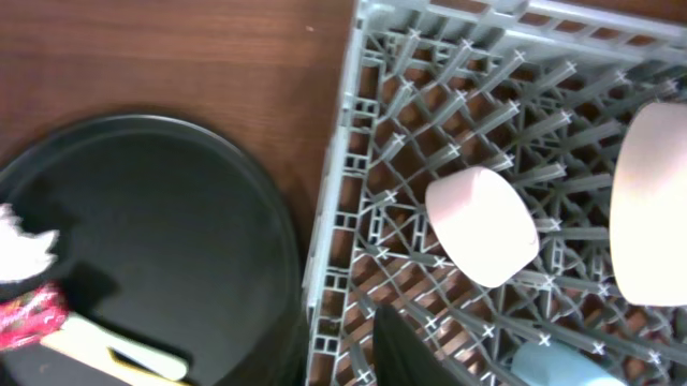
The gripper's remaining advance to be level with the red wrapper is 189 mm.
The lateral offset of the red wrapper from the gripper fingertips is 307 mm to the left.
